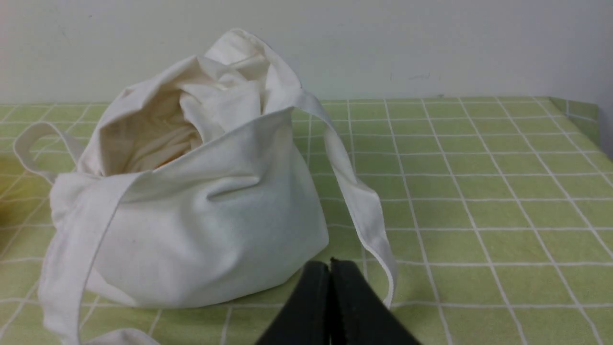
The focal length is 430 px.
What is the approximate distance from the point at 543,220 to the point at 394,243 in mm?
129

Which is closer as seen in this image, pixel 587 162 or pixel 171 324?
pixel 171 324

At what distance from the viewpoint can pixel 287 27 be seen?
0.48m

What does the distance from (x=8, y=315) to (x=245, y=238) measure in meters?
0.18

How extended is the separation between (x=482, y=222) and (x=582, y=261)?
0.238ft

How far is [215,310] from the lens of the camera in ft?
0.95

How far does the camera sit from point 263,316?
285 mm

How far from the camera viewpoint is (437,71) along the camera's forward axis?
1.690 feet

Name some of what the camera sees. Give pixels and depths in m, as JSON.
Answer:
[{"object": "bag", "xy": [201, 225], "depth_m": 0.243}]

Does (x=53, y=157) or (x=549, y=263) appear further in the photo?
(x=53, y=157)

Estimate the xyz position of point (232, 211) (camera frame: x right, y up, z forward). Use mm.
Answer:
(-42, -20, 247)

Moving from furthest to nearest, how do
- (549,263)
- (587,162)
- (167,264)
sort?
(587,162)
(549,263)
(167,264)

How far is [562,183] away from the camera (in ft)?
1.30

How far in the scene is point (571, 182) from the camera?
0.40 meters

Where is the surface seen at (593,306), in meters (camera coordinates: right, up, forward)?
(0.189, -0.086, 0.286)

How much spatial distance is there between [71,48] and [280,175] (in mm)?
412

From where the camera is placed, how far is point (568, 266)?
0.32m

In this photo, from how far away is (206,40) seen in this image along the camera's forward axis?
0.51m
